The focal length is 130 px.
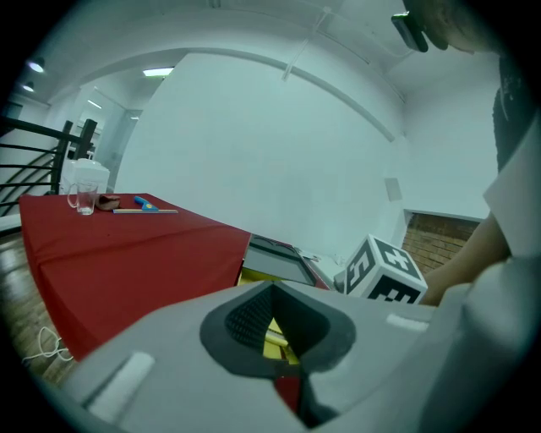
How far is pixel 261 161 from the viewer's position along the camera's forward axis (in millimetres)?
760

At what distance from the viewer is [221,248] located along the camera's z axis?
1.489 ft

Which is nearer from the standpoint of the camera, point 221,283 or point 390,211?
point 221,283

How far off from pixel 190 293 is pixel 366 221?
1206 millimetres

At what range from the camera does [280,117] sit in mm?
735

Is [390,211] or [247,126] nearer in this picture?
[247,126]

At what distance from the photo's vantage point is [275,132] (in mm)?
745

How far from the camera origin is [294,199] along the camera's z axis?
32.28 inches

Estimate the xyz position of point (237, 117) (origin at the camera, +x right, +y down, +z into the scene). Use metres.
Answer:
(-0.228, -0.662, 0.696)

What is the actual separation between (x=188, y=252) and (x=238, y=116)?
0.853 meters

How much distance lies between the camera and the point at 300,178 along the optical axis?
0.808 metres

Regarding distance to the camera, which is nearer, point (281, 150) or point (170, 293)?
point (170, 293)

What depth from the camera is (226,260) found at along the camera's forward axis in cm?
38.3

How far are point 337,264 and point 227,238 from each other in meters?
0.708

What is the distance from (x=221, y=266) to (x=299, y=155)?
2.581 feet

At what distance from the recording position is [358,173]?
0.866m

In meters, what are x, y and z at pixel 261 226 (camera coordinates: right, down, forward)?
(-0.066, 0.055, 0.814)

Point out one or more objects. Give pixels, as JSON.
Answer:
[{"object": "glass", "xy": [84, 199]}]
